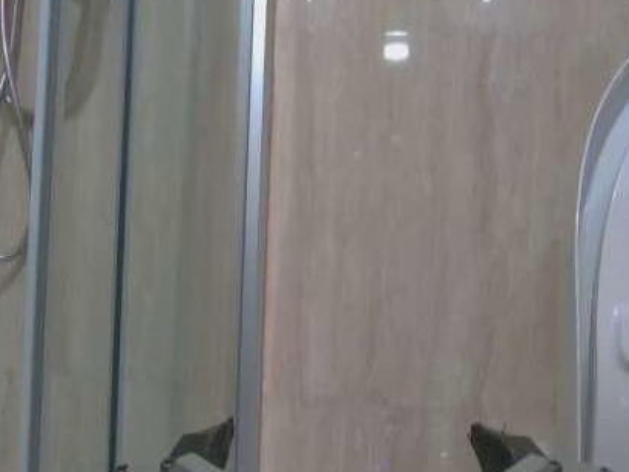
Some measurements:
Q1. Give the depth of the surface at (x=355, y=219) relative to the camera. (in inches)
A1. 31.9 in

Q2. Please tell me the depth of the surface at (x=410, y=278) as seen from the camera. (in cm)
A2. 78.4 cm

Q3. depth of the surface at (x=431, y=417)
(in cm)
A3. 75.8 cm

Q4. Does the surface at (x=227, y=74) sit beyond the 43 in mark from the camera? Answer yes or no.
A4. No

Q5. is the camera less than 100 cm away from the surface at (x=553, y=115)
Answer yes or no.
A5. Yes

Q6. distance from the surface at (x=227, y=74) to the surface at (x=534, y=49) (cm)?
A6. 48.8 cm

